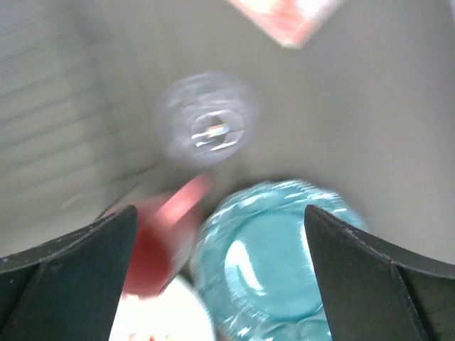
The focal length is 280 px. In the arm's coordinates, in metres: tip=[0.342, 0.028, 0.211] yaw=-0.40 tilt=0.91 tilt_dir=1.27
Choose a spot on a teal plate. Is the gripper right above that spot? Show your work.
Teal plate: at (253, 273)
Where the gripper would land: (241, 193)
Error right in the picture: about 0.014 m
Error up in the picture: about -0.096 m
Picture right, in the arm's axes = (cos(yaw), sin(yaw)) = (cos(-0.40), sin(-0.40)) = (0.921, -0.389)
Picture up, in the arm's axes = (-sin(yaw), cos(yaw)) = (0.389, 0.921)
Move = error right * picture right + error up * picture up = 0.014 * (0.921, -0.389) + (-0.096) * (0.389, 0.921) = (-0.024, -0.094) m
Goal = tip + move = (0.342, 0.028) + (-0.024, -0.094) = (0.318, -0.066) m
Length of the move = sqrt((-0.024)^2 + (-0.094)^2) = 0.097 m
Lined up (within 0.02 m)? 0.097 >= 0.02, so no
